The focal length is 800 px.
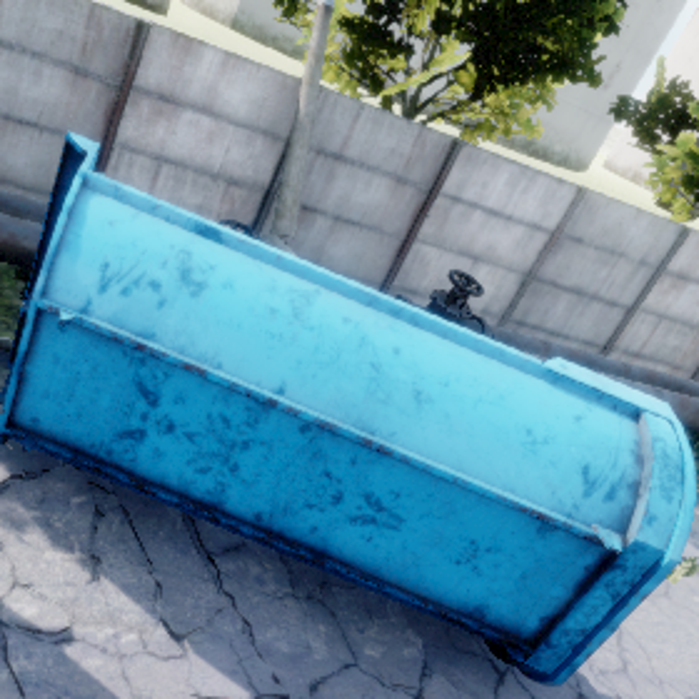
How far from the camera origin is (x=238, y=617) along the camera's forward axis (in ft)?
22.4

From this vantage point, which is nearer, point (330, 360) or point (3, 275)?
point (330, 360)

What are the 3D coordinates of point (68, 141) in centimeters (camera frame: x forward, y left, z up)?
(751, 275, 202)

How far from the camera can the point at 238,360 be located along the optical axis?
6.44 m

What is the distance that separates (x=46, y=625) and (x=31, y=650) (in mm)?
271

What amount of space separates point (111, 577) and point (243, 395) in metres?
1.96

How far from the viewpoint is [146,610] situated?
6393 millimetres

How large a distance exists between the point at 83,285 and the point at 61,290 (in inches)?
7.3

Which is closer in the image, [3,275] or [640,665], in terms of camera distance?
[640,665]

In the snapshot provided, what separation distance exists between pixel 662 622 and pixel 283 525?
5871mm

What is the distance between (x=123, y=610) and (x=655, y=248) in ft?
47.2

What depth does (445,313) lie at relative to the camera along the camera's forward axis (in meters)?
13.6

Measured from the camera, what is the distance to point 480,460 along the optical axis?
22.2 ft

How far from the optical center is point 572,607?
23.5ft

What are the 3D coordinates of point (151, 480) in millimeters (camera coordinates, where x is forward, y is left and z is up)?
(6888, 1800, -1182)

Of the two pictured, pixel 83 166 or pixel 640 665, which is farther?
pixel 640 665

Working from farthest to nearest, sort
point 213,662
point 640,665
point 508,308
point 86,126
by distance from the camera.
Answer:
point 508,308, point 86,126, point 640,665, point 213,662

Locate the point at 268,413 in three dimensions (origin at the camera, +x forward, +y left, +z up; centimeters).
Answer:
(655, 71, -54)

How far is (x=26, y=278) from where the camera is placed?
33.3 feet

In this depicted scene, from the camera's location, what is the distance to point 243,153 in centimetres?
1309

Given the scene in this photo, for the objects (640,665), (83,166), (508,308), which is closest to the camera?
(83,166)

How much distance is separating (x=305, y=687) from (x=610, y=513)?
9.41ft

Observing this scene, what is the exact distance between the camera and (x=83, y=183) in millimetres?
6823
